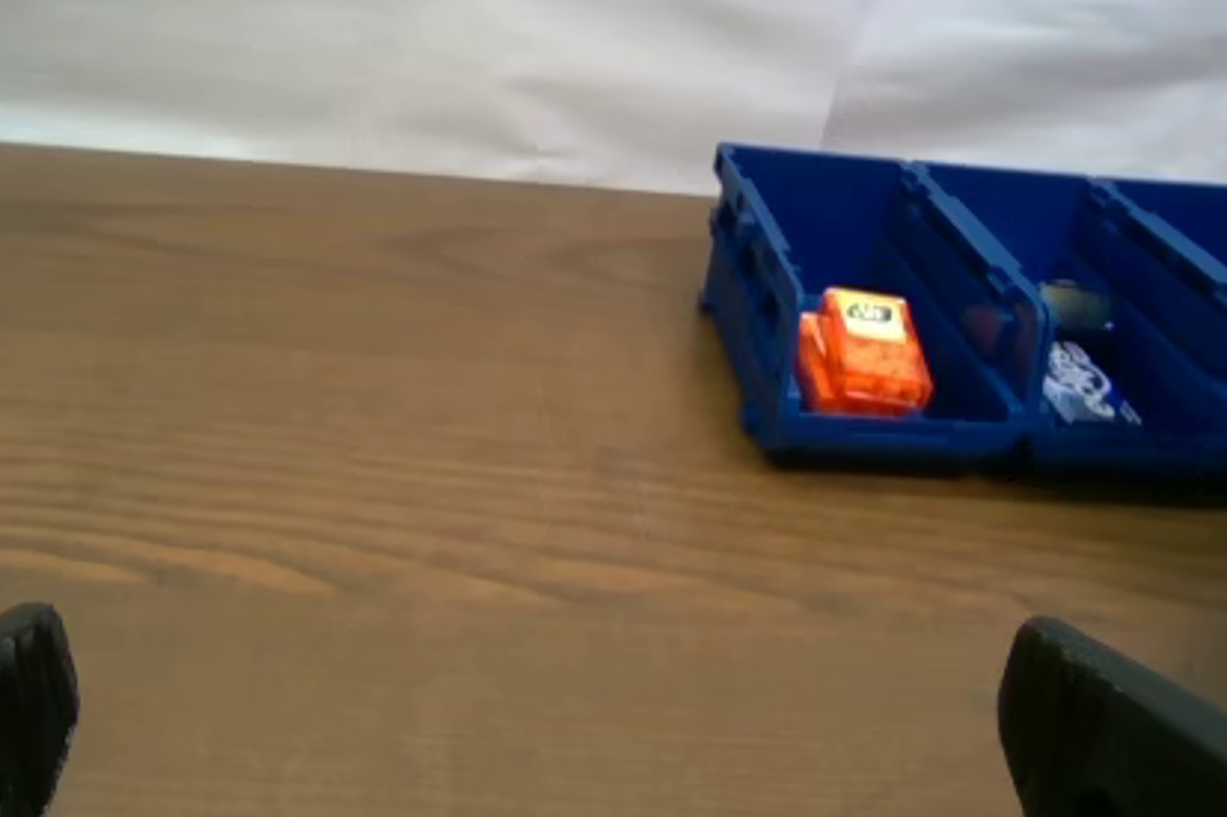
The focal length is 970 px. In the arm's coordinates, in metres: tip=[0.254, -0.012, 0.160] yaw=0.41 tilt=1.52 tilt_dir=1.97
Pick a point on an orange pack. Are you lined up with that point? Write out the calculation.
Orange pack: pixel (866, 363)
Where the gripper would land, going straight down: below the picture
Gap right in the picture ≈ 0.137 m
Gap up in the picture ≈ 0.270 m
Picture right, in the arm's axes = (cos(yaw), sin(yaw)) = (cos(0.41), sin(0.41)) = (0.917, 0.399)
Picture up, in the arm's axes = (-sin(yaw), cos(yaw)) = (-0.399, 0.917)
Move = gap right × picture right + gap up × picture up = 0.137 × (0.917, 0.399) + 0.270 × (-0.399, 0.917) = (0.018, 0.302) m
New position = tip + move = (0.254, -0.012) + (0.018, 0.302) = (0.272, 0.290) m
Length of the move = √(0.018² + 0.302²) = 0.303 m
Lined up (within 0.02 m)? 0.303 ≥ 0.02, so no
